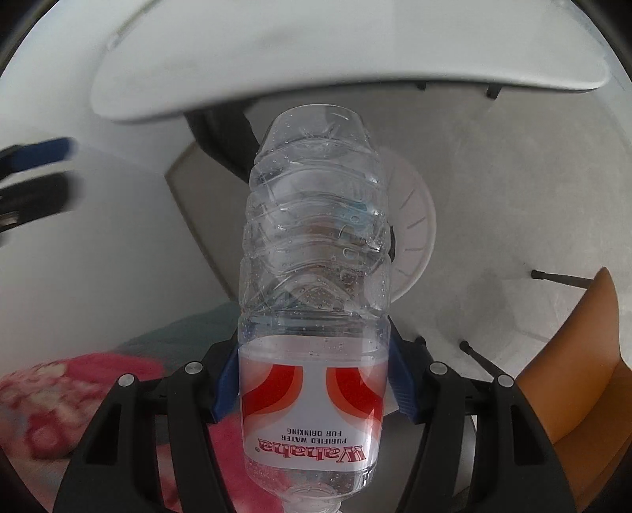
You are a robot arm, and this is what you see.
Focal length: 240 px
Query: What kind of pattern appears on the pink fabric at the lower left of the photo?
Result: The pink fabric bears a floral pattern.
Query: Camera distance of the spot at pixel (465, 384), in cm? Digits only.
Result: 6.9
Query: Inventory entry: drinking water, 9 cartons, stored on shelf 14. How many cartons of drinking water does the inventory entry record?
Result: The inventory entry records 9 cartons of drinking water.
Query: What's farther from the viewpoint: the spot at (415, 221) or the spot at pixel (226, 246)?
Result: spot at pixel (226, 246)
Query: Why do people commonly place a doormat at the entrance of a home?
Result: People place a doormat at the entrance so that dirt and moisture can be wiped from shoes before entering.
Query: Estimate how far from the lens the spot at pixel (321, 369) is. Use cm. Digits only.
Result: 7.6
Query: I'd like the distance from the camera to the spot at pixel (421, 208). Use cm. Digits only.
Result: 32.5
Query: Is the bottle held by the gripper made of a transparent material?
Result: Yes, the bottle is made of a transparent material.
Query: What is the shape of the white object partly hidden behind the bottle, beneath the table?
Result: The white object has a round shape.
